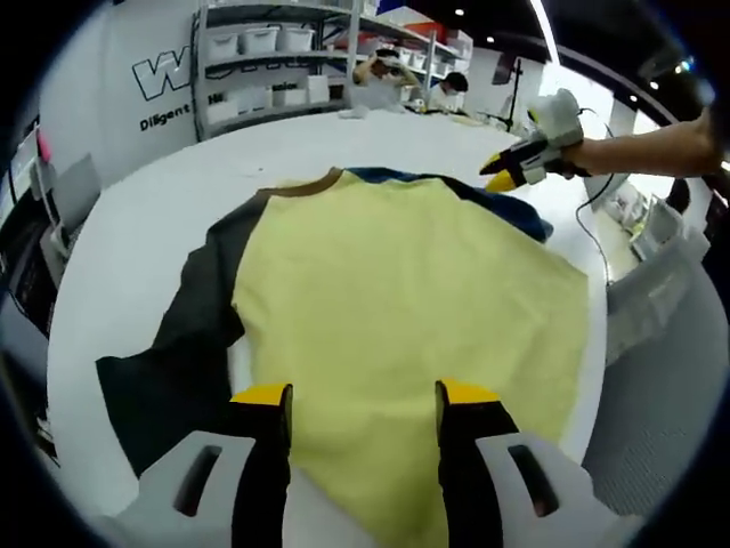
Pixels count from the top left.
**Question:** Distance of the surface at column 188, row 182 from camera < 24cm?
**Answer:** No

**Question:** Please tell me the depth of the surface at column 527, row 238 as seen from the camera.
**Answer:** 27.7cm

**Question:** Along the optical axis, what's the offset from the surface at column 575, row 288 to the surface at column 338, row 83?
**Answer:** 198.0cm

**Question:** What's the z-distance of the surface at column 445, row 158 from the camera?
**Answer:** 52.0cm

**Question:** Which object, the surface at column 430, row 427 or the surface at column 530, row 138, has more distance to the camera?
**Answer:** The surface at column 530, row 138

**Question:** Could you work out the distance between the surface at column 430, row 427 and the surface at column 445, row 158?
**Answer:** 56.4cm

